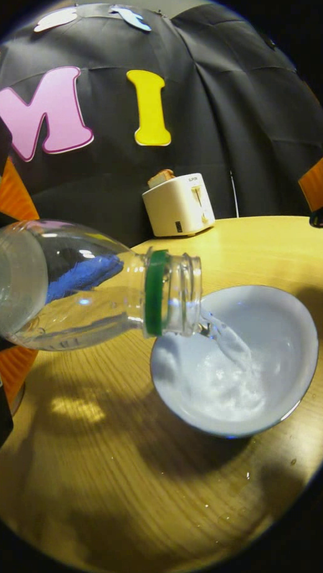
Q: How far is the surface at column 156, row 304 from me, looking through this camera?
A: It's roughly 7.3 centimeters from the lens.
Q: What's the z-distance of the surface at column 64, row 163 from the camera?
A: 36.4 centimeters from the camera.
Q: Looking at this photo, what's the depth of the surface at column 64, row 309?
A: Close to 6.8 centimeters.
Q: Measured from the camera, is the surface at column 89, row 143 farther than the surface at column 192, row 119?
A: No
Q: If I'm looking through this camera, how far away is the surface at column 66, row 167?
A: I'd estimate 37.3 centimeters.
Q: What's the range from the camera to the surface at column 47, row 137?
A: Depth: 30.2 centimeters.
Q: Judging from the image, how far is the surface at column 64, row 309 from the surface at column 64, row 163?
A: Around 48.5 centimeters.
